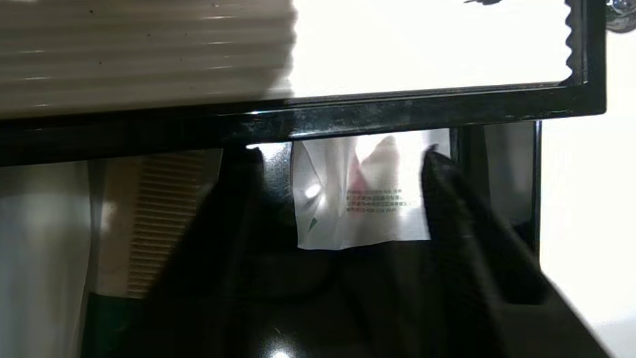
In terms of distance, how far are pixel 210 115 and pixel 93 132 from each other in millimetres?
27

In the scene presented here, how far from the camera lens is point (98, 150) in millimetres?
102

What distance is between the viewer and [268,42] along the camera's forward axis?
0.10 metres

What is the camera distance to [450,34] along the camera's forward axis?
11.2 centimetres

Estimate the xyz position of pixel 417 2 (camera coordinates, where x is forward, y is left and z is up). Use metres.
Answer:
(0.110, -0.024, 0.043)

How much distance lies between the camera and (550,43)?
0.12 metres

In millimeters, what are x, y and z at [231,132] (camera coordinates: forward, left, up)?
(103, 20, 11)

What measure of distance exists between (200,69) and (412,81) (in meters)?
0.05

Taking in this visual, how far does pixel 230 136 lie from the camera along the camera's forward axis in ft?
0.34

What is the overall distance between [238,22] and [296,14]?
1.4cm

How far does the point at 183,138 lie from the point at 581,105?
10.0cm

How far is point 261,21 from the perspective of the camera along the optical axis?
103 millimetres

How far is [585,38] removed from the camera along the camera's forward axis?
115 mm

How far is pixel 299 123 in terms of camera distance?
106mm
